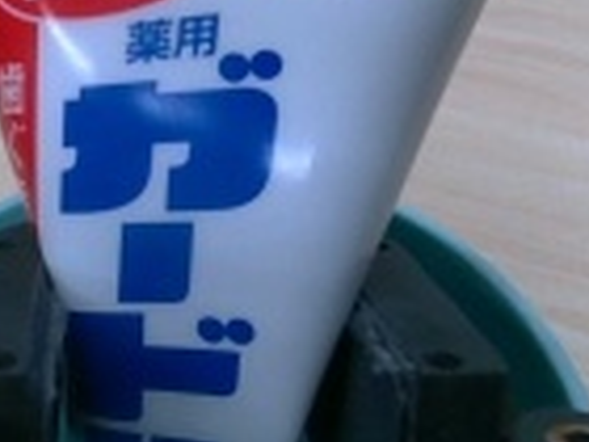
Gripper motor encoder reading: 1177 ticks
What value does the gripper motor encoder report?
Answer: 1177 ticks
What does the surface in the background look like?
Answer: It is a pale surface with a light wood grain.
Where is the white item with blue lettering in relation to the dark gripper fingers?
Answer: It is between the two dark gripper fingers.
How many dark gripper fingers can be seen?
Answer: Two
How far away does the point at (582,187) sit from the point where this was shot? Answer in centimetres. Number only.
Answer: 25.6
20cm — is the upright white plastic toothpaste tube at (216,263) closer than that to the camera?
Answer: Yes.
